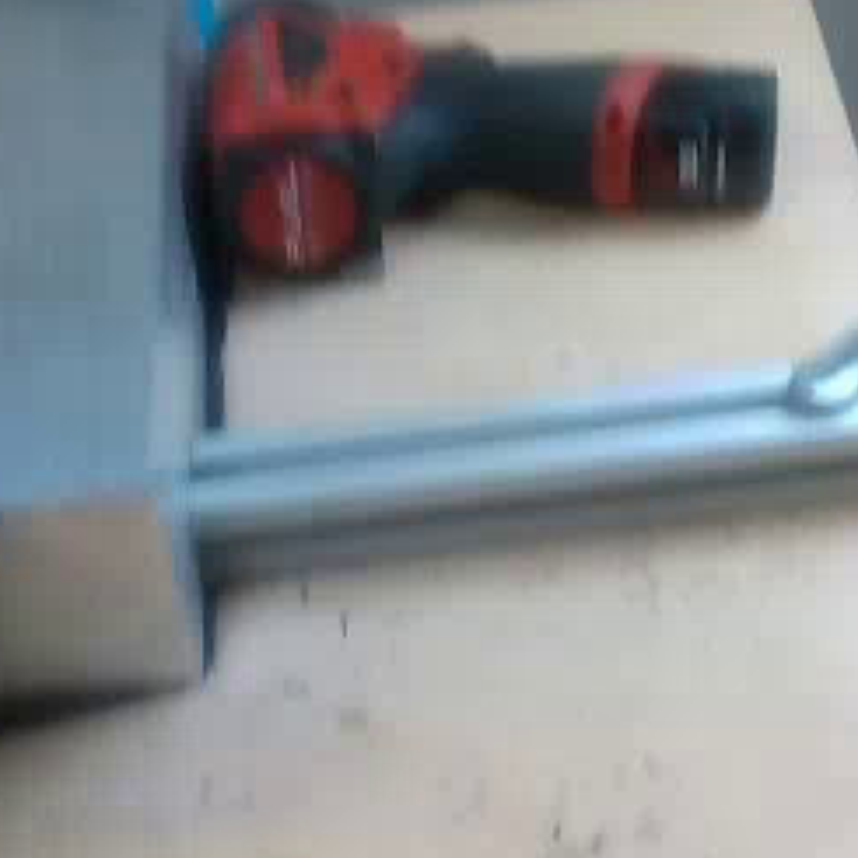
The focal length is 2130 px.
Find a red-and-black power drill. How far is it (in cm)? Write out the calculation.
Position in the image: (344, 124)
Endpoints: (210, 123), (753, 209)
Size in pixels = sqrt((753 - 210)^2 + (209 - 123)^2) = 550 px
Actual size ≈ 18.2 cm
Distance = focal length * actual size / size in pixels = 2130 * 18.2 / 550 = 70.5 cm
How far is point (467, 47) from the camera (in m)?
0.742
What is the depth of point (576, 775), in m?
0.573
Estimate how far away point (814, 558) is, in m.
0.618
